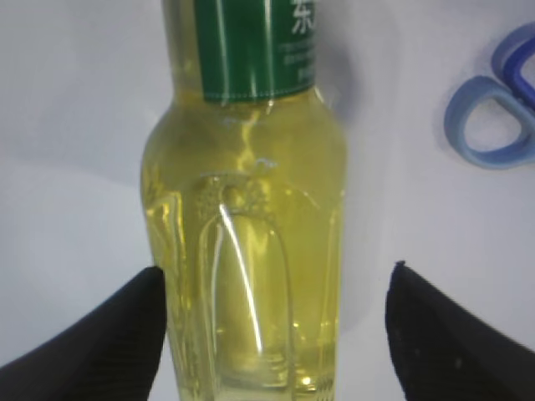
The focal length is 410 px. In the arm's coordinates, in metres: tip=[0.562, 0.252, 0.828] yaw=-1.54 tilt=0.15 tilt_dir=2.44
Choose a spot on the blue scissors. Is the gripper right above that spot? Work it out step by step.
Blue scissors: pixel (515, 50)
Going straight down, the gripper lands at: (288, 201)
Offset right in the picture ≈ 0.072 m
Offset up in the picture ≈ 0.061 m
Picture right, in the arm's axes = (cos(yaw), sin(yaw)) = (cos(-1.54), sin(-1.54)) = (0.031, -1.000)
Picture up, in the arm's axes = (-sin(yaw), cos(yaw)) = (1.000, 0.031)
Move = offset right · picture right + offset up · picture up = 0.072 · (0.031, -1.000) + 0.061 · (1.000, 0.031) = (0.063, -0.070) m
Goal = tip + move = (0.562, 0.252) + (0.063, -0.070) = (0.625, 0.182) m
Distance to move = √(0.063² + (-0.070)²) = 0.094 m
Lined up (within 0.02 m)? 0.094 ≥ 0.02, so no
